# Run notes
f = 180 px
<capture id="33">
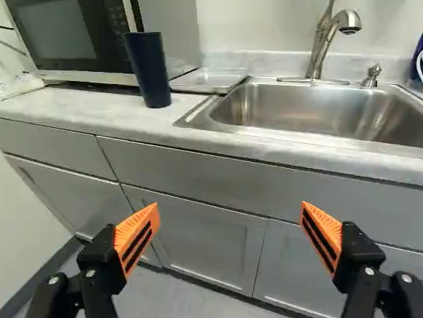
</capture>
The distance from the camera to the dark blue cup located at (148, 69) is 46.2 centimeters.
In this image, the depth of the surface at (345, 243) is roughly 10.6 centimeters.
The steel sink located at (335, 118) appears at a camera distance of 65.2 centimeters.
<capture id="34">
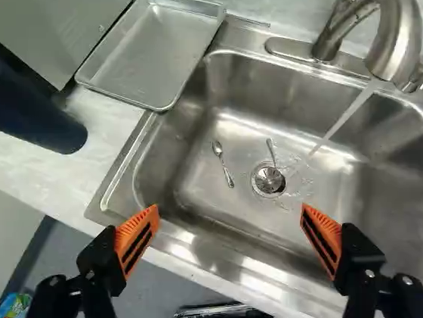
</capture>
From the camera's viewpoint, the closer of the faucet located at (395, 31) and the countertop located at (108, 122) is the faucet.
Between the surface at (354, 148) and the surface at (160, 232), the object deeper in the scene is the surface at (354, 148).
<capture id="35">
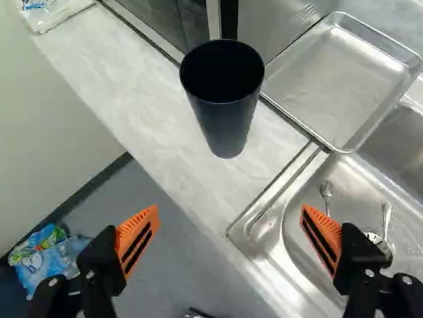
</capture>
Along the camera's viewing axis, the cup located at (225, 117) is 20.1 centimeters out.
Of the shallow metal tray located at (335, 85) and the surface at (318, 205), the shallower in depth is the shallow metal tray located at (335, 85).
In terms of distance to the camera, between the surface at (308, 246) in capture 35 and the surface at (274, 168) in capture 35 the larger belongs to the surface at (308, 246) in capture 35.
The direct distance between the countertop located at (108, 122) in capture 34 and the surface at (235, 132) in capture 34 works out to 34.8 centimeters.
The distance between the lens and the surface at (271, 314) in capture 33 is 76.6 centimeters.
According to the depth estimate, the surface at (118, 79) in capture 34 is 43.3 centimeters from the camera.
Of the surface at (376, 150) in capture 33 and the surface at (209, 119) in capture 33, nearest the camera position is the surface at (376, 150) in capture 33.
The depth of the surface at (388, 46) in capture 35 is 37.3 centimeters.
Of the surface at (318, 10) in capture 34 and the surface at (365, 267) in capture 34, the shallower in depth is the surface at (365, 267) in capture 34.
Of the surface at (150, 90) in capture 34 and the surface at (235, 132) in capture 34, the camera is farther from the surface at (235, 132) in capture 34.
